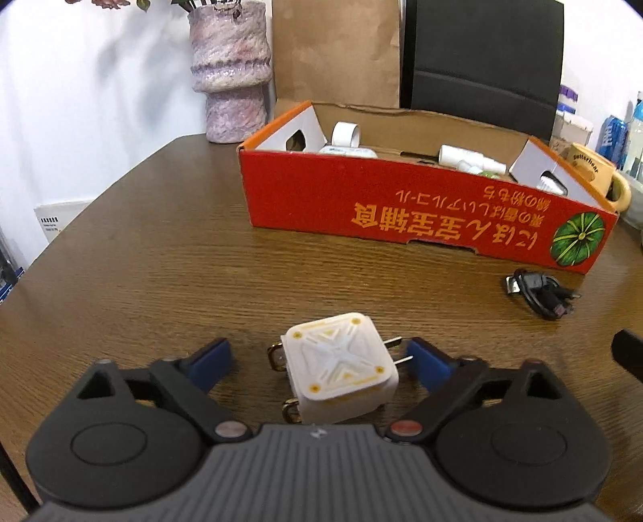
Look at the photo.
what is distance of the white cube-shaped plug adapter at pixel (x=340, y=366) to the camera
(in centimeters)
Approximately 11.4 centimeters.
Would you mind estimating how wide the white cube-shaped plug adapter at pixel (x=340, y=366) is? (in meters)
Approximately 0.041 meters.
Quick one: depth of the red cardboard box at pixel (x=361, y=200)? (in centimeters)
Approximately 21.4 centimeters.
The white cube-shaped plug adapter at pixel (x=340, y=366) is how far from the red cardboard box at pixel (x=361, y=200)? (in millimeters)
Approximately 135 millimeters.
